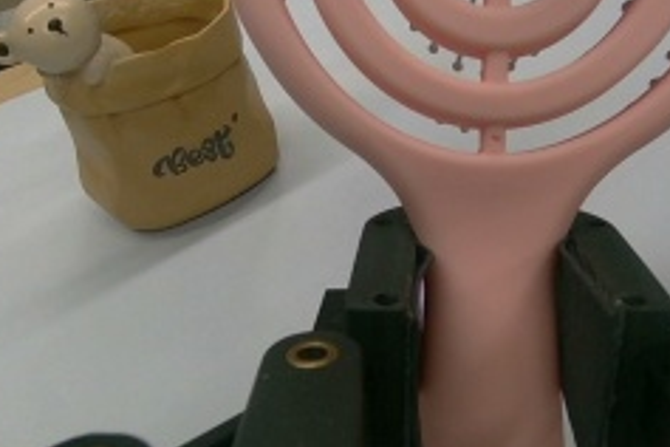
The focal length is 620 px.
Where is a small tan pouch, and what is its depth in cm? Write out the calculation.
Pixel: (168, 123)
Endpoints: (72, 133), (250, 71)
Size in the image = √((250 − 72)² + (133 − 71)²) = 188 px
Real size ≈ 7.2 cm
Distance = focal length × real size / size in the image = 620 × 7.2 / 188 = 23.7 cm
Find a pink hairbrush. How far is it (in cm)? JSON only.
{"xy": [493, 199], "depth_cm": 8.6}
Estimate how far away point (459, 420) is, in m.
0.087
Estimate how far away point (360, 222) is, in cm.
25.6
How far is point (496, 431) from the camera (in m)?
0.086
